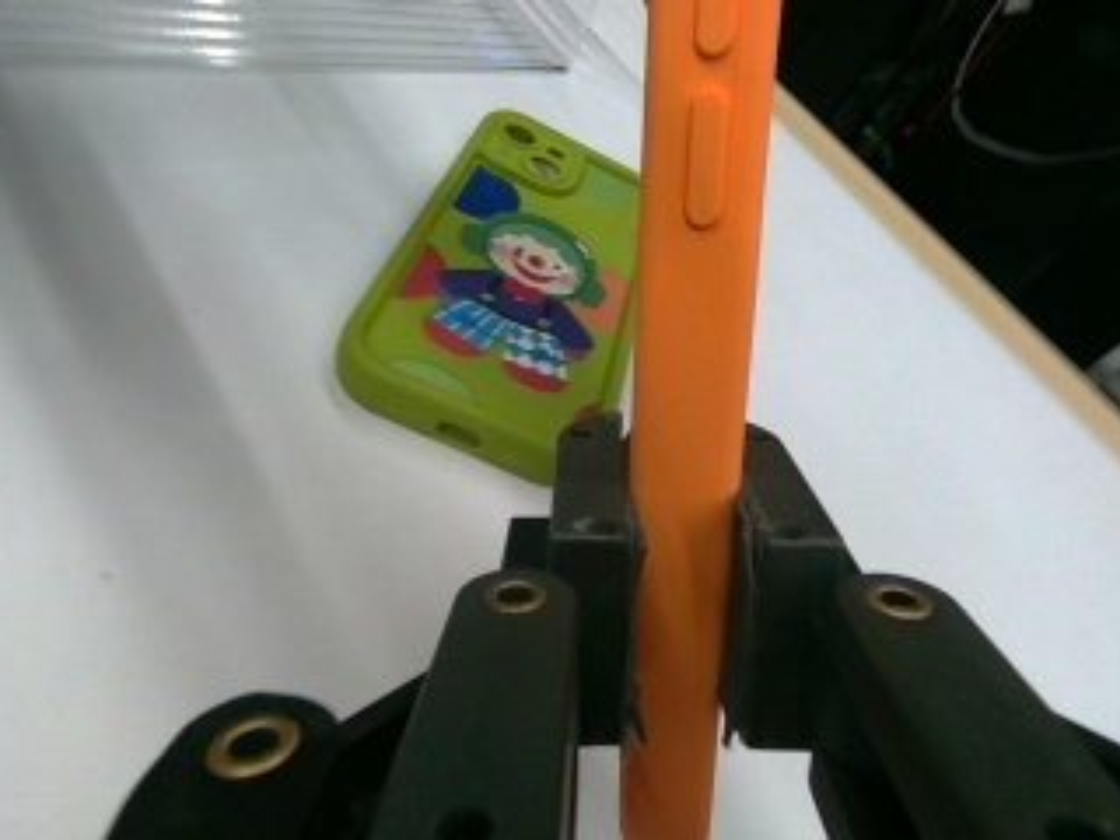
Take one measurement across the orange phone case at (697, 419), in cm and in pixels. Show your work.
Real size ≈ 1.1 cm
Edge pixels: (634, 416), (742, 422)
Size in pixels = √((742 − 634)² + (422 − 416)²) = 108 px
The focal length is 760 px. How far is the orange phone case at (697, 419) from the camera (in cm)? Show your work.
Distance from the camera = focal length × real size ÷ size in pixels = 760 × 1.1 ÷ 108 = 7.7 cm
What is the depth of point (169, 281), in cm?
19.5
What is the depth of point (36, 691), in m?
0.132
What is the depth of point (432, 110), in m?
0.290
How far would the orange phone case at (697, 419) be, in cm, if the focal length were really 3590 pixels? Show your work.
Distance from the camera = focal length × real size ÷ size in pixels = 3590 × 1.1 ÷ 108 = 36.6 cm
